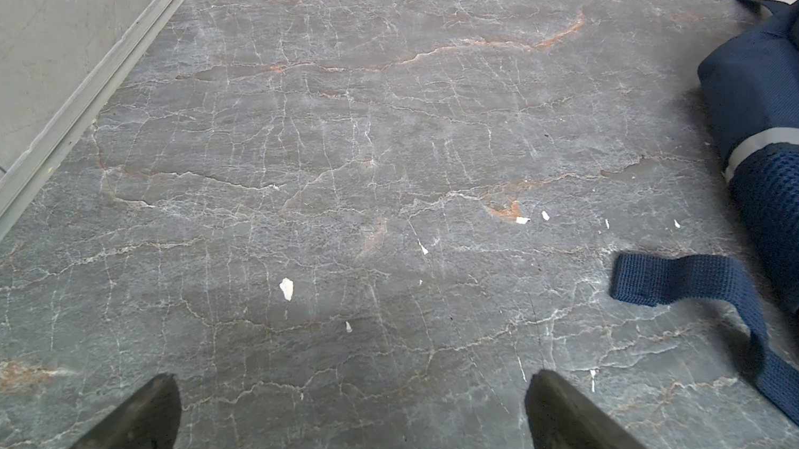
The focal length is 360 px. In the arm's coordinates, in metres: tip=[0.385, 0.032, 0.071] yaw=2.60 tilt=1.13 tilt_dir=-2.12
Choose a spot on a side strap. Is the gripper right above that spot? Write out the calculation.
Side strap: at (650, 280)
Where the gripper would land: (349, 434)
Error right in the picture ~ 0.142 m
Error up in the picture ~ 0.054 m
Picture right, in the arm's axes = (cos(yaw), sin(yaw)) = (cos(2.60), sin(2.60)) = (-0.857, 0.516)
Picture up, in the arm's axes = (-sin(yaw), cos(yaw)) = (-0.516, -0.857)
Move = error right * picture right + error up * picture up = 0.142 * (-0.857, 0.516) + 0.054 * (-0.516, -0.857) = (-0.150, 0.027) m
Goal = tip + move = (0.385, 0.032) + (-0.150, 0.027) = (0.235, 0.059) m
Length of the move = sqrt((-0.150)**2 + 0.027**2) = 0.152 m
Lined up (within 0.02 m)? 0.152 >= 0.02, so no
